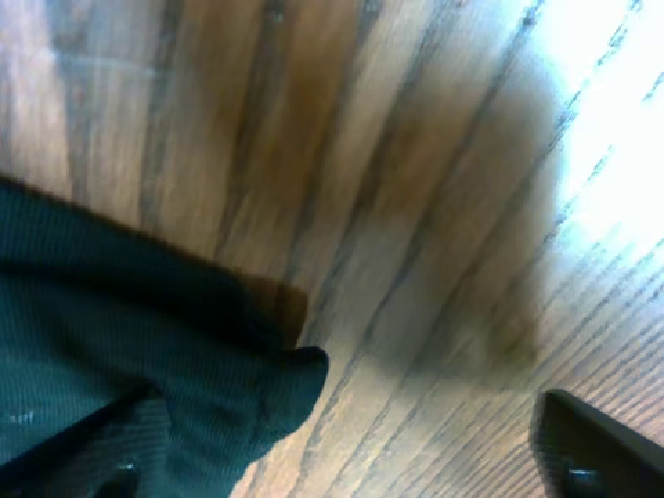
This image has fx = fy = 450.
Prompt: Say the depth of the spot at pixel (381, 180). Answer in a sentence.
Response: From where the picture was taken, the spot at pixel (381, 180) is about 2.7 in away.

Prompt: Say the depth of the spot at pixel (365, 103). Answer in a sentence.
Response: From where the picture was taken, the spot at pixel (365, 103) is about 2.4 in away.

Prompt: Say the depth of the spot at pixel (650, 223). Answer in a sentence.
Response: From where the picture was taken, the spot at pixel (650, 223) is about 2.9 in away.

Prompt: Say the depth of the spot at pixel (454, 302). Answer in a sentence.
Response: From where the picture was taken, the spot at pixel (454, 302) is about 3.4 in away.

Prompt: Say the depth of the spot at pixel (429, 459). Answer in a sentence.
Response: From where the picture was taken, the spot at pixel (429, 459) is about 4.9 in away.

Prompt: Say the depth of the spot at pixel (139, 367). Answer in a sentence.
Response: From where the picture was taken, the spot at pixel (139, 367) is about 3.4 in away.

